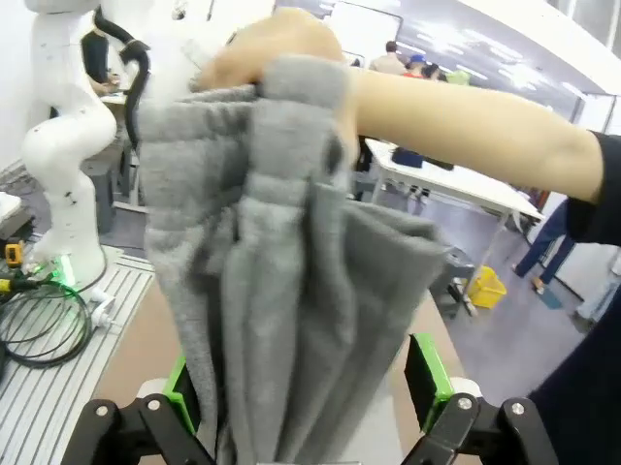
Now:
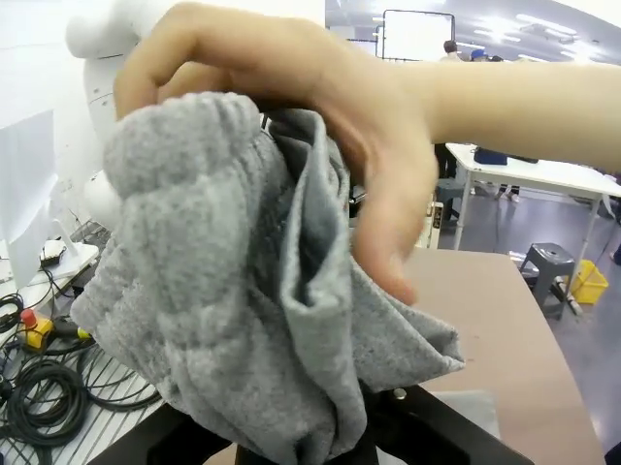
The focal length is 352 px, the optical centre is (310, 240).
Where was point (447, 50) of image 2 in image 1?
[388, 50]
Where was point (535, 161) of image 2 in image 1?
[450, 168]
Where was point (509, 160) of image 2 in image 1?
[425, 164]
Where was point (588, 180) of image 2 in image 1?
[500, 194]
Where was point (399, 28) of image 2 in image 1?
[346, 20]
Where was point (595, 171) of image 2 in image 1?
[509, 187]
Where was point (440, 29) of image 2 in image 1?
[385, 28]
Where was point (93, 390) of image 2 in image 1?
[10, 346]
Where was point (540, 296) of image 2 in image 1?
[437, 295]
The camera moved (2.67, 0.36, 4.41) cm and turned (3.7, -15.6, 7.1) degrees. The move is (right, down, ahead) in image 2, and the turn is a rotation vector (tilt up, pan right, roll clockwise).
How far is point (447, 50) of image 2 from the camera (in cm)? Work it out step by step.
Match in image 1: (388, 50)
Lens distortion: too large to triangulate
Estimated depth ~ 355.6 cm
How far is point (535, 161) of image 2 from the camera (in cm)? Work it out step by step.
Match in image 1: (450, 168)
Lens distortion: too large to triangulate
Estimated depth ~ 184.6 cm
